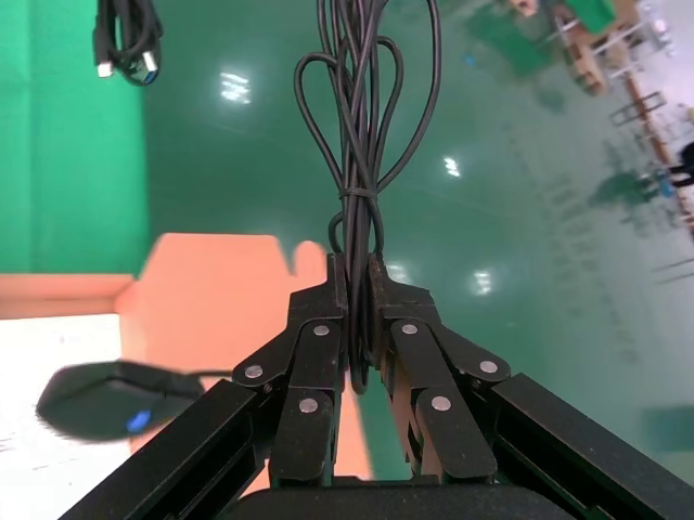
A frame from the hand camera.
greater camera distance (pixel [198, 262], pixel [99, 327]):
Pixel [198, 262]
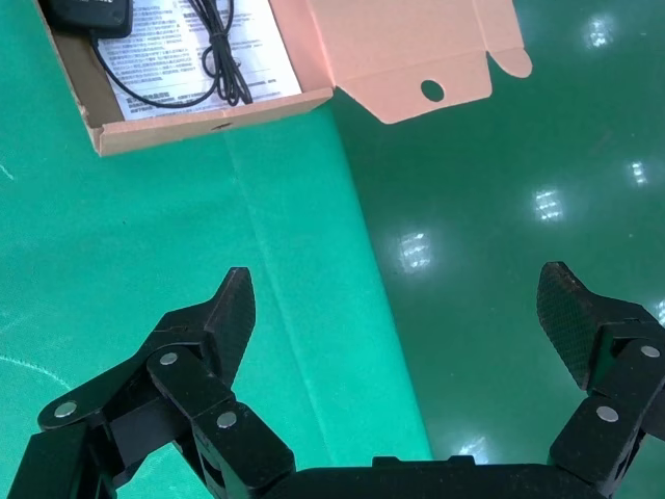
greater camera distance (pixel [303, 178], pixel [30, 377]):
Pixel [303, 178]
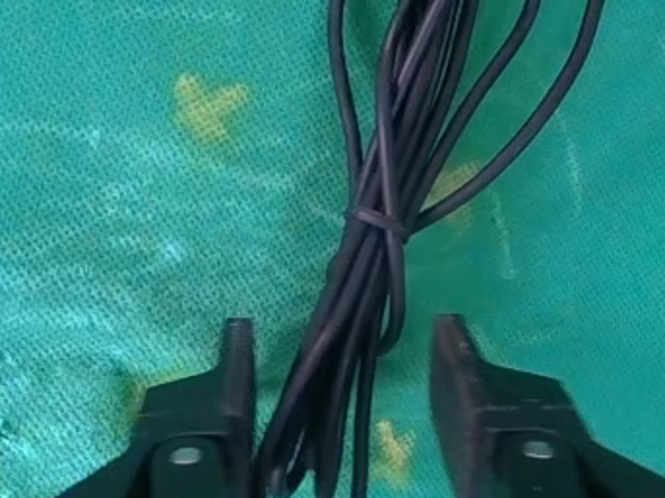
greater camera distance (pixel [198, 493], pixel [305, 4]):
Pixel [305, 4]
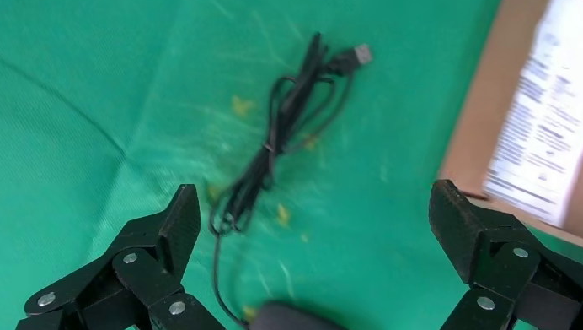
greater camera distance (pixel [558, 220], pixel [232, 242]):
Pixel [558, 220]
